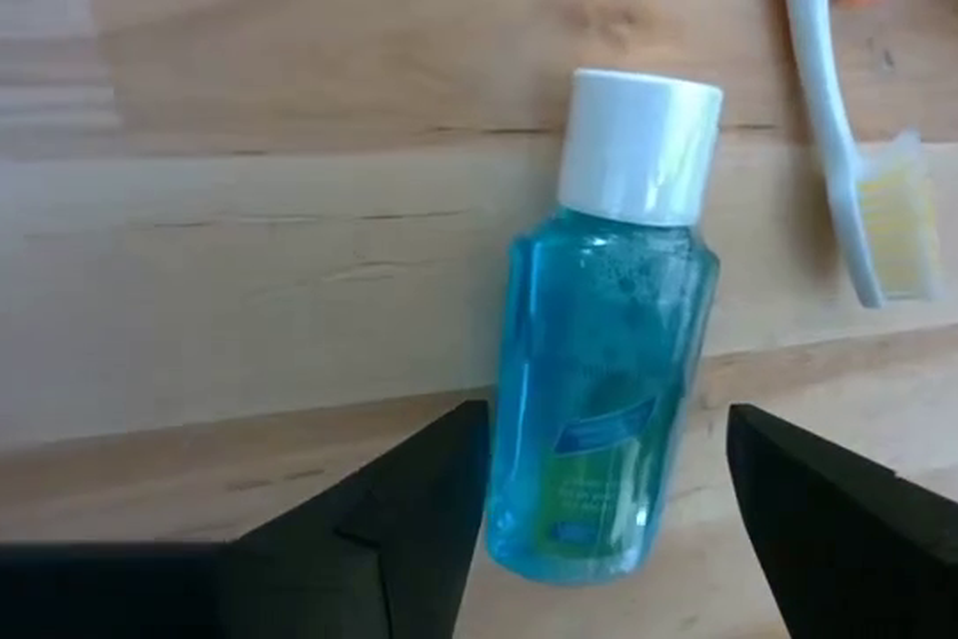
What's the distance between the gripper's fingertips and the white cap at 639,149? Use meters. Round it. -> about 0.05 m
